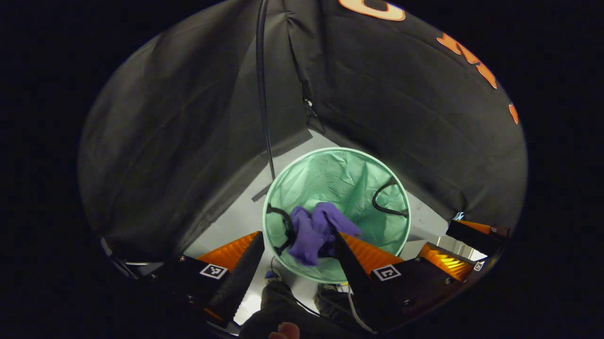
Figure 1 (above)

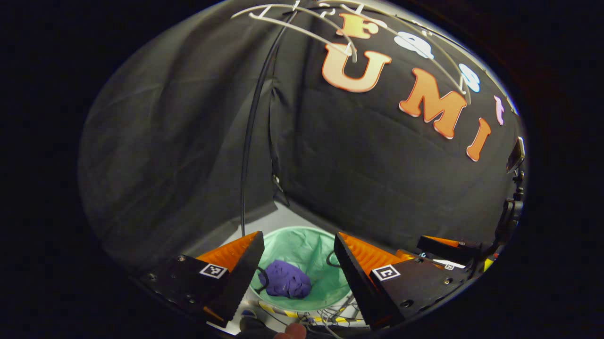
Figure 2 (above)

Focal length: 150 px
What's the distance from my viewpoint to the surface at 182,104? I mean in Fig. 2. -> roughly 36.2cm
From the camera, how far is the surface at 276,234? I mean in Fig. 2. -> roughly 43.0cm
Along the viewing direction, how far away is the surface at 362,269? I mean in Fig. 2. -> roughly 7.6cm
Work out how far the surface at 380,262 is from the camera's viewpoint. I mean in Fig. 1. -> roughly 8.2cm
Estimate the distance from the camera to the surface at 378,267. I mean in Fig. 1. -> roughly 7.7cm
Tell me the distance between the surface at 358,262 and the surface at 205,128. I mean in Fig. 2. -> roughly 65.0cm
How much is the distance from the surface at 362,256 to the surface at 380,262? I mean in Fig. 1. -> roughly 1.7cm
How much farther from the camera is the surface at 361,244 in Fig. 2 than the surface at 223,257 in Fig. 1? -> 2.5cm
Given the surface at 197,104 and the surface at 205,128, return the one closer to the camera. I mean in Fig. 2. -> the surface at 197,104
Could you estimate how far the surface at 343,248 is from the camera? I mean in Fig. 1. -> roughly 11.8cm
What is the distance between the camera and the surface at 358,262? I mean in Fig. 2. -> roughly 8.5cm
